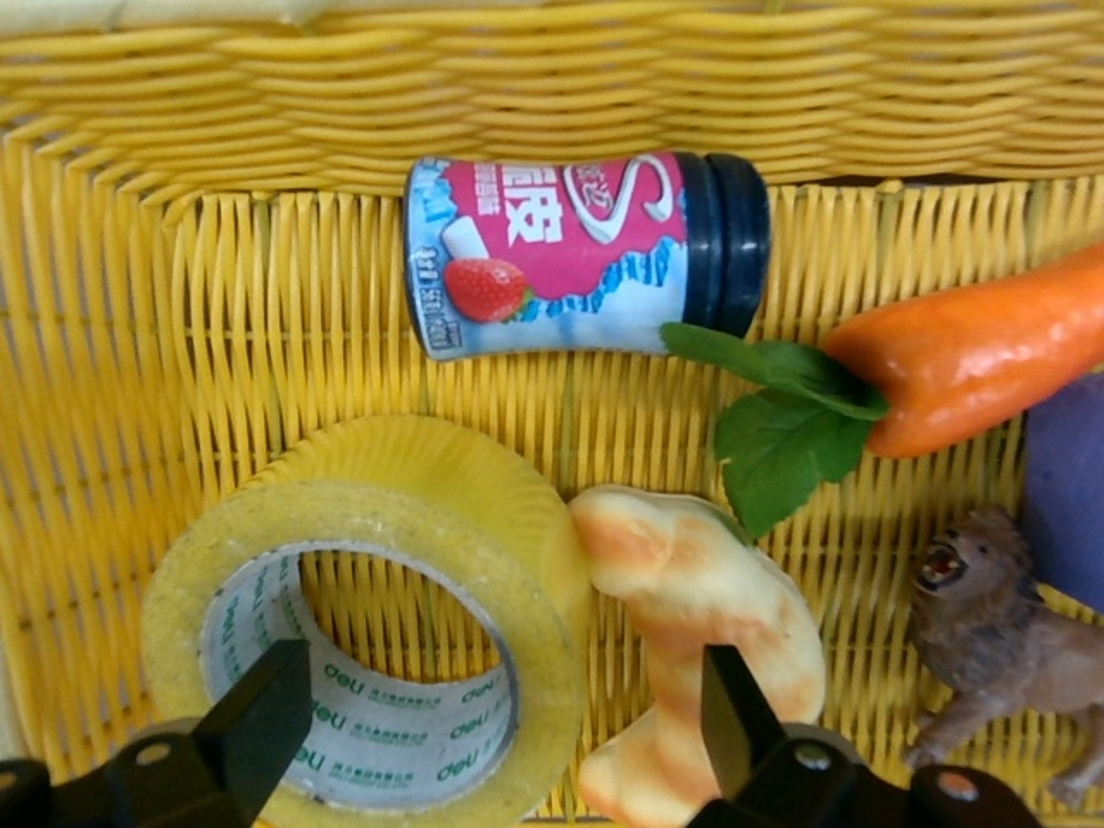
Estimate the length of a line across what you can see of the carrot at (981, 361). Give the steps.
Actual span ~ 3.6 cm
Endpoints: (961, 287), (999, 423)
Apparent span = sqrt((999 - 961)**2 + (423 - 287)**2) = 141 px
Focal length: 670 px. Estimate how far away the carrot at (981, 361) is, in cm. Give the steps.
Distance = focal length * actual span / apparent span = 670 * 3.6 / 141 = 17.1 cm
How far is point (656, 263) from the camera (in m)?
0.144
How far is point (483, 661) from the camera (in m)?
0.223
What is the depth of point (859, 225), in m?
0.190
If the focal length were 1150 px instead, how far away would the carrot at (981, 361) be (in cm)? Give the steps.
Distance = focal length * actual span / apparent span = 1150 * 3.6 / 141 = 29.4 cm
